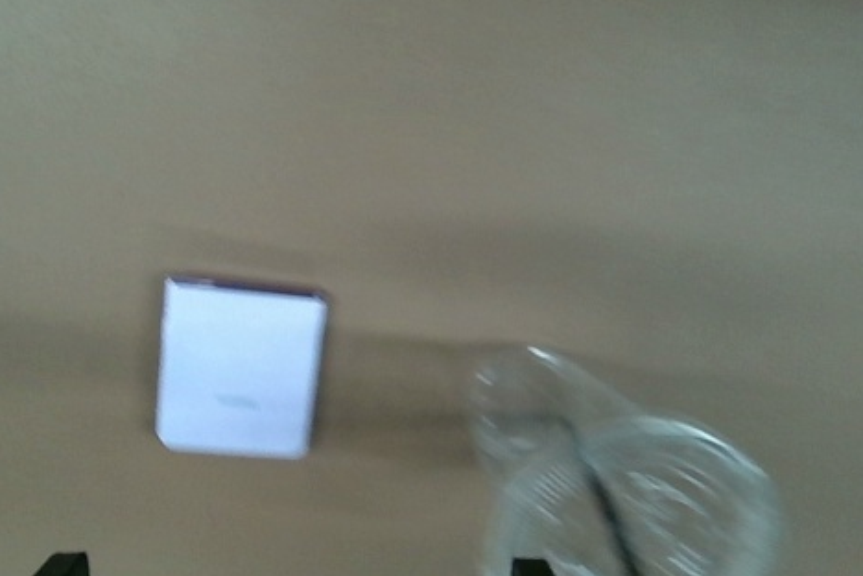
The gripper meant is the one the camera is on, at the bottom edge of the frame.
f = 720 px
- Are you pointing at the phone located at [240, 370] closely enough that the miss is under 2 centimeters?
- No.
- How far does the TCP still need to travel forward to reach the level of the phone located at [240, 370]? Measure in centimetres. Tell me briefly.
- The phone located at [240, 370] is 19.4 centimeters ahead.
